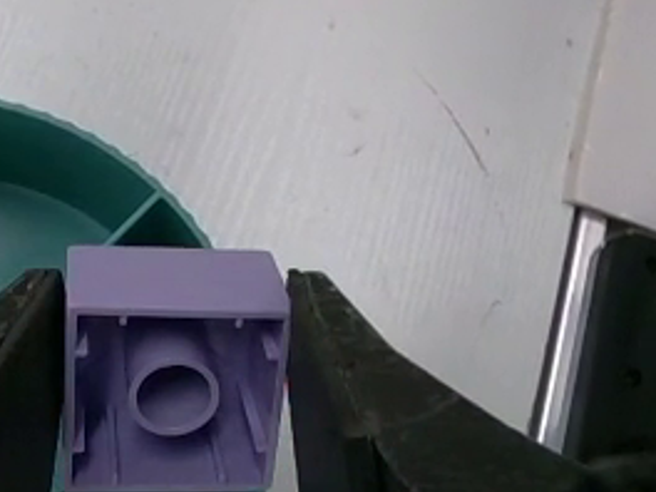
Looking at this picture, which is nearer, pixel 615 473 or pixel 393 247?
pixel 615 473

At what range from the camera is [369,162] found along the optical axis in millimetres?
337

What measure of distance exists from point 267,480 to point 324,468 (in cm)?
5.3

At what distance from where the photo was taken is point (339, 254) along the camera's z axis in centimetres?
32.8

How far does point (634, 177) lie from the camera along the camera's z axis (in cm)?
36.2

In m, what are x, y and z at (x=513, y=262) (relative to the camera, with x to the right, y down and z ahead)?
(0.063, 0.005, 0.346)

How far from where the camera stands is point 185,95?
32.2 centimetres

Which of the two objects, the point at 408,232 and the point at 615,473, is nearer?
the point at 615,473

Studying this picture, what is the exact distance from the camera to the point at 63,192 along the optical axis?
0.858 feet

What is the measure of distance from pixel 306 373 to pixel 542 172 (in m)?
0.261

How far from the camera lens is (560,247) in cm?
35.3

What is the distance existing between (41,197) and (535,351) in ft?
0.574

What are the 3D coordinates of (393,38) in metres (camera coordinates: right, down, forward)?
(0.023, -0.074, 0.348)

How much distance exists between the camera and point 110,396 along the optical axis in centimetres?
14.1

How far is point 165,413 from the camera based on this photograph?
14.1 centimetres

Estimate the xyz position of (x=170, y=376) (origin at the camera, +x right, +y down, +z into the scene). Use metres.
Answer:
(-0.023, 0.019, 0.143)

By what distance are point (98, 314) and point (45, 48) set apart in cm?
20.3

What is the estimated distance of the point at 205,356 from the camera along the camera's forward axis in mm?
140

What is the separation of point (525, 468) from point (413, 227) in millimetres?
262

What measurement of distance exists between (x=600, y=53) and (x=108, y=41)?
0.594 feet
